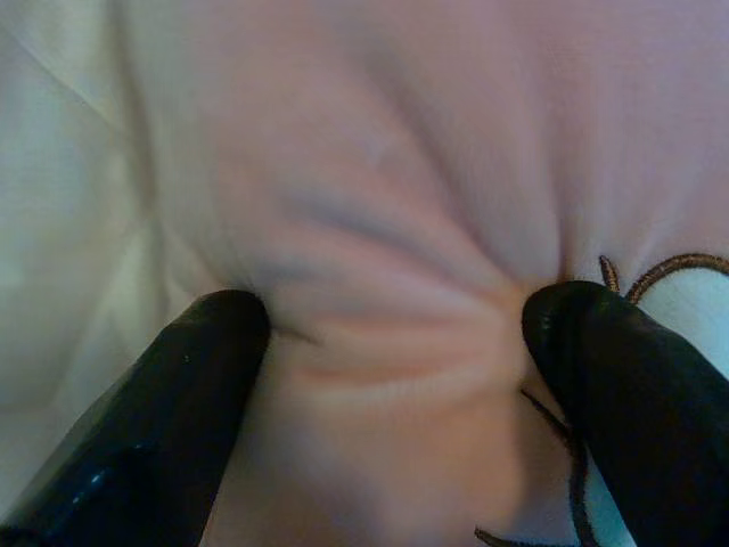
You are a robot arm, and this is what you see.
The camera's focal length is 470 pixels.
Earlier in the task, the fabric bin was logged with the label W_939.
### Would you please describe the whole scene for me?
Two dark gripper fingertips are pressed against soft pink fabric, which is bunched into folds between them. Paler cream fabric lies on the left, and part of a white design with brown stitched outlines shows on the right.

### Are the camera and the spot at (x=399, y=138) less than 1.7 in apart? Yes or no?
no

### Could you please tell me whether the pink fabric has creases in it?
Yes, the pink fabric has creases in it.

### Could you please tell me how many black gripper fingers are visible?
There are two black gripper fingers visible.

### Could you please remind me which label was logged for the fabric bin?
The label was W_939.

